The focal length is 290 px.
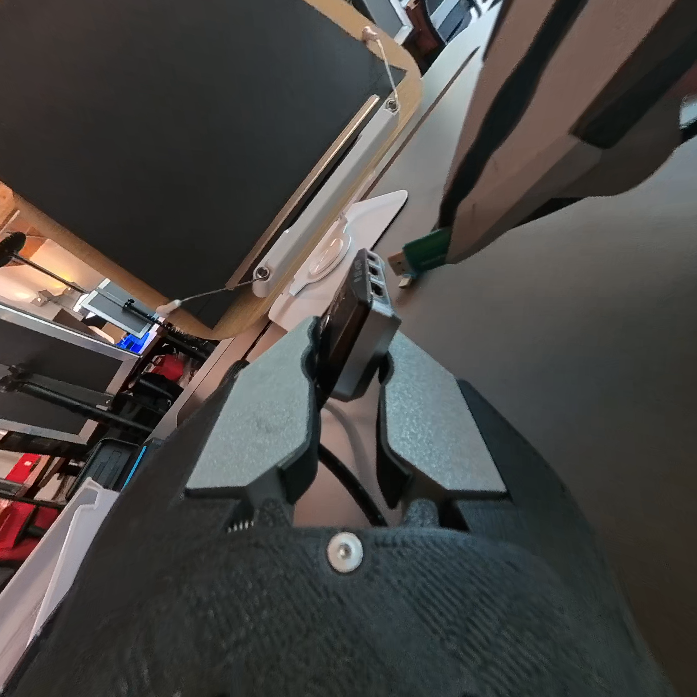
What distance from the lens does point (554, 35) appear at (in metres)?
0.090

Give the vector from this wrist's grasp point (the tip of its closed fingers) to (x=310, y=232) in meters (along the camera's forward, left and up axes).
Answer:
(0.101, 0.033, 0.085)

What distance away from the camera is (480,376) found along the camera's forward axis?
0.164m

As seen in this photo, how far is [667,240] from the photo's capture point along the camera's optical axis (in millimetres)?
138

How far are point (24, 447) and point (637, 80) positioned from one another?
7.656 feet

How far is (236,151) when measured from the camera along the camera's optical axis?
25.1cm

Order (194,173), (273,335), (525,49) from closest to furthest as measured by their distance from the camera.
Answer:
(525,49) → (194,173) → (273,335)

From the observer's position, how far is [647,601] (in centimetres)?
8.8

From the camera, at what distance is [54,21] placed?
263 mm

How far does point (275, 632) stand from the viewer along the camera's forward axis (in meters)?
0.041

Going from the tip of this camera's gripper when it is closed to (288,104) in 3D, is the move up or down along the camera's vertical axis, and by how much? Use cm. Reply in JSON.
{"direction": "up", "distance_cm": 20.0}

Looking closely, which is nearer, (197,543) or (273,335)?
(197,543)

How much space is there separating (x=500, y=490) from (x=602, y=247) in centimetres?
16.3

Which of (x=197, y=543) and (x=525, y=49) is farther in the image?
(x=525, y=49)

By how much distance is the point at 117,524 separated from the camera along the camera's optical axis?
5.7 centimetres

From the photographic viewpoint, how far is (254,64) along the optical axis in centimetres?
25.9

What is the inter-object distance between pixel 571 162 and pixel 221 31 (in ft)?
1.122

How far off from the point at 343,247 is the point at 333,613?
38.4cm

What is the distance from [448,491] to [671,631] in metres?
0.088

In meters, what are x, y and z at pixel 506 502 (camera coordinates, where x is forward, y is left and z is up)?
(0.061, -0.033, -0.032)

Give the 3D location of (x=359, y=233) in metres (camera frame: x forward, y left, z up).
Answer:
(0.388, -0.015, 0.152)

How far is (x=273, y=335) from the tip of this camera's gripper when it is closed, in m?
0.274

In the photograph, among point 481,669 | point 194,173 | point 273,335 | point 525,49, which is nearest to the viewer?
point 481,669

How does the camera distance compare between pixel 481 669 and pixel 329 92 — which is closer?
pixel 481 669

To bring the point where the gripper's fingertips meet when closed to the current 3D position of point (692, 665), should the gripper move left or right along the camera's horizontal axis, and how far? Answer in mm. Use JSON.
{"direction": "right", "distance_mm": 92}

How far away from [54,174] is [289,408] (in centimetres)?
32.2

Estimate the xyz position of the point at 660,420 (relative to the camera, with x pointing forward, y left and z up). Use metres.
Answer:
(0.107, -0.114, -0.026)
